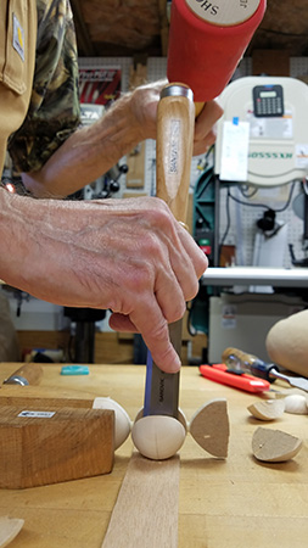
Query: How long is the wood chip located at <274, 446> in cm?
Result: It comes to about 3.6 centimetres.
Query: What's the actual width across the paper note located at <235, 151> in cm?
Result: Around 5.3 centimetres across.
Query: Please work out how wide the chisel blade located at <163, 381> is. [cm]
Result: The chisel blade located at <163, 381>: about 2.5 centimetres.
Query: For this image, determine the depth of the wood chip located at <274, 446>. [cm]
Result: 53.5 centimetres.
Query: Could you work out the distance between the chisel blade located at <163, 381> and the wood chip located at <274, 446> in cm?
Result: Looks like 9.7 centimetres.
